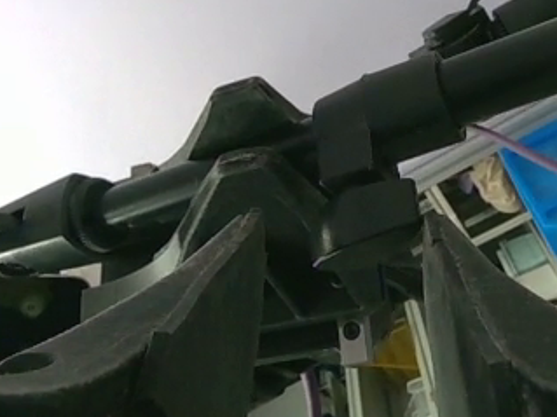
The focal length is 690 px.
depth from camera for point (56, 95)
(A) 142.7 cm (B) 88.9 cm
B
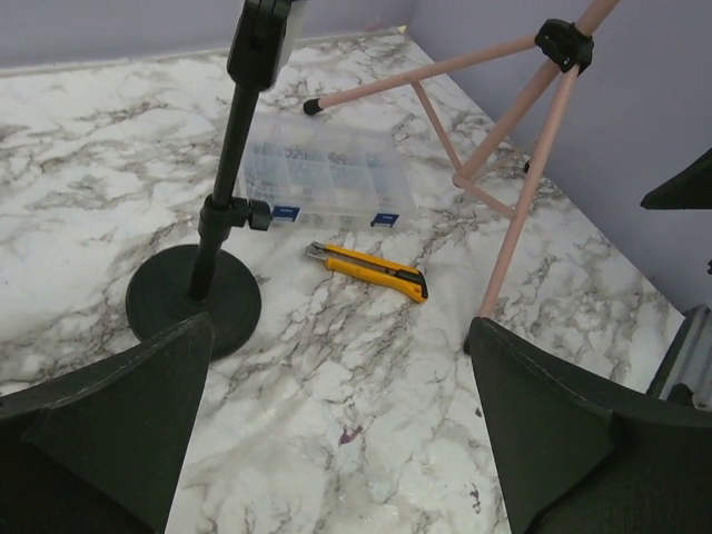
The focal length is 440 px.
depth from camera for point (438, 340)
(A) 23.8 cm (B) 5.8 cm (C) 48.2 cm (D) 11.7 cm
C
